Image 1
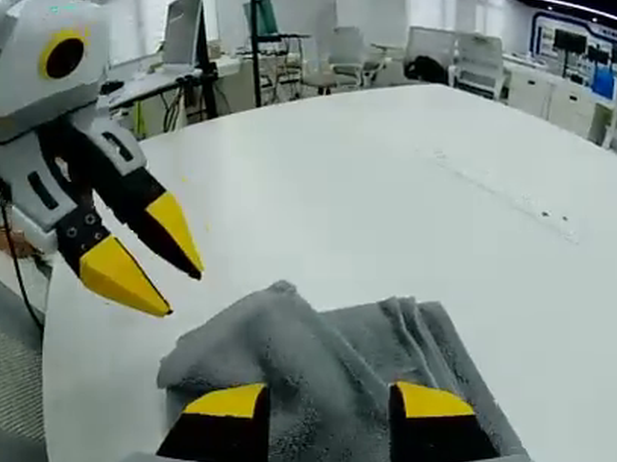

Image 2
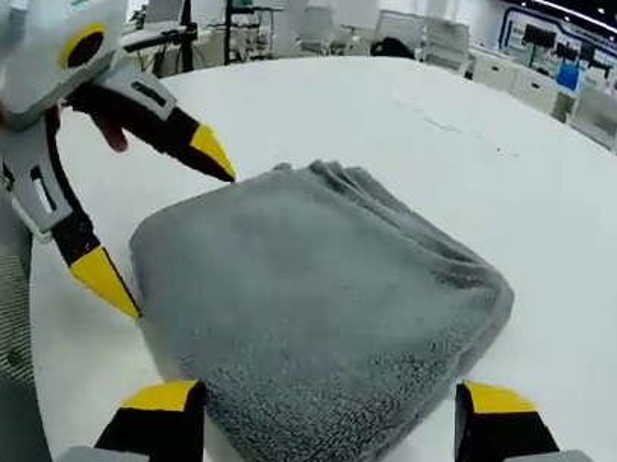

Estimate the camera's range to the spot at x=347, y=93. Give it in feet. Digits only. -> 1.9
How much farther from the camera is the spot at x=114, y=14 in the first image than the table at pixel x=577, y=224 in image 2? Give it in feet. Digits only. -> 9.0
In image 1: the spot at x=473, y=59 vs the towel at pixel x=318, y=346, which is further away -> spot at x=473, y=59
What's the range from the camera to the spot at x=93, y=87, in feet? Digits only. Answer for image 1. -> 0.5
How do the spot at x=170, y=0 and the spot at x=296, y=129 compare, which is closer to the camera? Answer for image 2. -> spot at x=296, y=129
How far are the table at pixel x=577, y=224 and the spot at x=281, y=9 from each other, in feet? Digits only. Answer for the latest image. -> 6.5
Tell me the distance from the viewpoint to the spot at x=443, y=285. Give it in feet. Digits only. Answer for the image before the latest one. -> 0.9
